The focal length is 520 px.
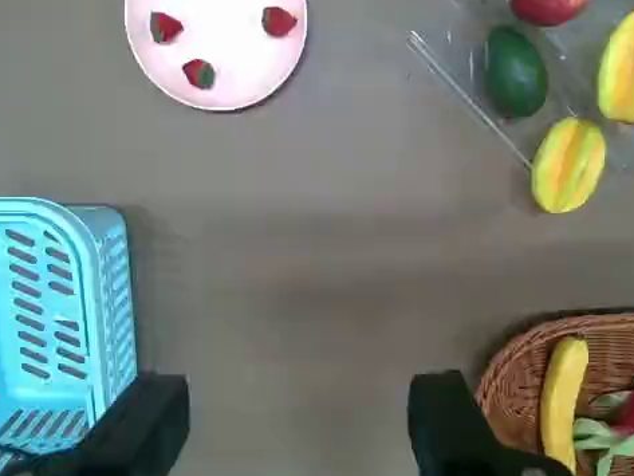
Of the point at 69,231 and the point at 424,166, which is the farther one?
the point at 424,166

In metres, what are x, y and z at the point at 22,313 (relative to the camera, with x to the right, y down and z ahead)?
(-0.365, 0.093, 0.655)

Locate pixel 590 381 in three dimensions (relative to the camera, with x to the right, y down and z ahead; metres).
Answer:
(0.358, 0.188, 0.669)

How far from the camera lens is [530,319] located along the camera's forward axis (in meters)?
0.66

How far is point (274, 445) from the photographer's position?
2.311 feet

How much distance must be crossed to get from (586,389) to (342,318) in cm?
33.5

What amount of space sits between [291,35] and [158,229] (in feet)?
0.92

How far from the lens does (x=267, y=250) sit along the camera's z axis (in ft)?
2.11

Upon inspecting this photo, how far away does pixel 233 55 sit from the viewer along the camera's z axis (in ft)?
1.91

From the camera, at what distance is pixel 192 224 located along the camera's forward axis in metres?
0.64

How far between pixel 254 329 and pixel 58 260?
25.2 centimetres

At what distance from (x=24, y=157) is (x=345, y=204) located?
0.38 m

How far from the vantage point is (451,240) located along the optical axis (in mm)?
638

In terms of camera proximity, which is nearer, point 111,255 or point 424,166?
point 111,255

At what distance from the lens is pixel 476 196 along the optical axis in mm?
625

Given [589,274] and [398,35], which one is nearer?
[398,35]

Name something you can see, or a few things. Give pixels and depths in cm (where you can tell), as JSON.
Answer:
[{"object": "blue basket", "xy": [110, 294]}, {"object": "star fruits", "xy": [567, 165], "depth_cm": 52.7}]

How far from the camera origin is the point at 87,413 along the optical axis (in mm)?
652
